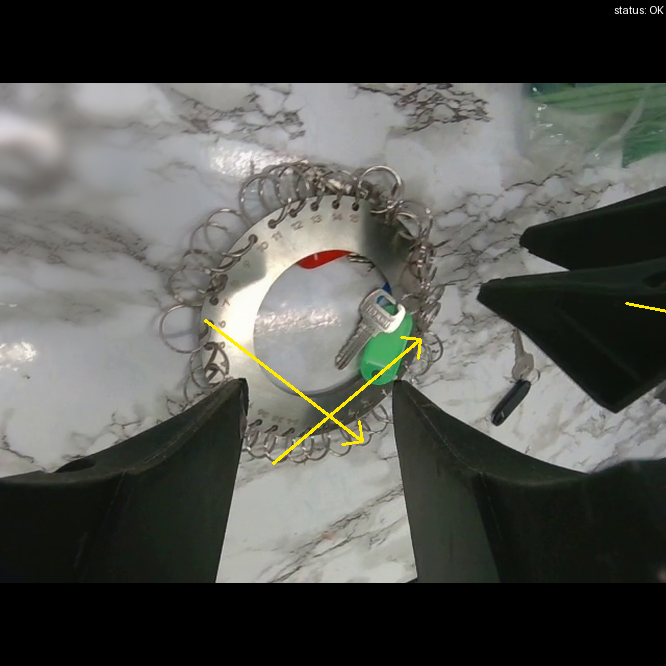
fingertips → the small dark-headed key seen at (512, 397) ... 0.253 meters
